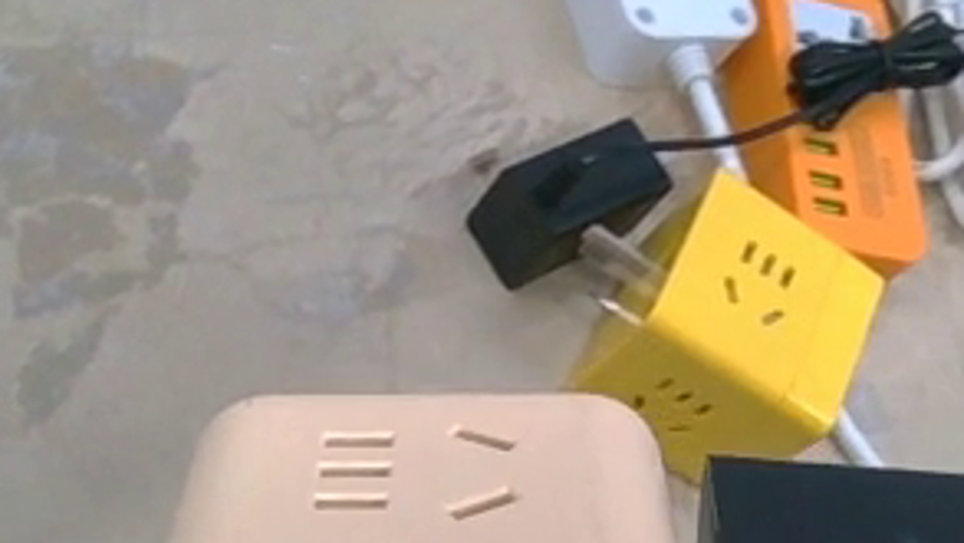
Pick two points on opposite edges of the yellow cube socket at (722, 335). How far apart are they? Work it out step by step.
Real size ≈ 6.2 cm
Edge pixels: (644, 283), (838, 413)
Apparent size = √((838 - 644)² + (413 - 283)²) = 234 px
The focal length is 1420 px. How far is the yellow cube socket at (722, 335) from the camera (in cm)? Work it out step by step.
Depth = focal length · real size / apparent size = 1420 · 6.2 / 234 = 37.6 cm
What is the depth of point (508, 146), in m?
0.44
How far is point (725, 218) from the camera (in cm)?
38.1
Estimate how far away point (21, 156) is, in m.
0.37
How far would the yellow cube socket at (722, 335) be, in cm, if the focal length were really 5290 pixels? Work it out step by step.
Depth = focal length · real size / apparent size = 5290 · 6.2 / 234 = 140.2 cm
